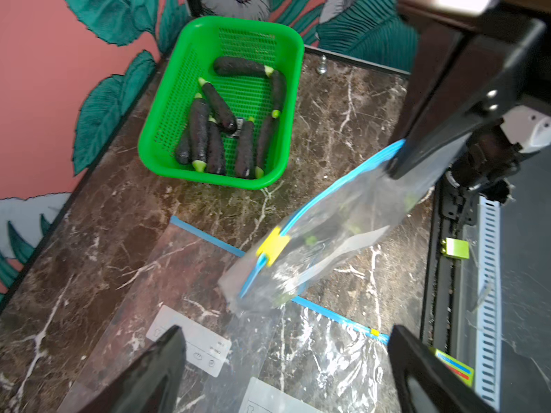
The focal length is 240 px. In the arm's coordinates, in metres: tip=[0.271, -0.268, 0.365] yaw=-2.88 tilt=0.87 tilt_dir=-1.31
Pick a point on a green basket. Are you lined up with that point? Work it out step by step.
Green basket: at (217, 179)
Where the gripper would land if lowered vertically: (286, 316)
Gap right in the picture: about -0.113 m
Gap up in the picture: about 0.199 m
Picture right, in the arm's axes = (cos(yaw), sin(yaw)) = (cos(-2.88), sin(-2.88)) = (-0.966, -0.259)
Picture up, in the arm's axes = (-sin(yaw), cos(yaw)) = (0.259, -0.966)
Move = gap right * picture right + gap up * picture up = -0.113 * (-0.966, -0.259) + 0.199 * (0.259, -0.966) = (0.161, -0.163) m
Goal = tip + move = (0.271, -0.268) + (0.161, -0.163) = (0.432, -0.431) m
Distance to move = sqrt(0.161^2 + (-0.163)^2) = 0.229 m
Lined up (within 0.02 m)? 0.229 >= 0.02, so no
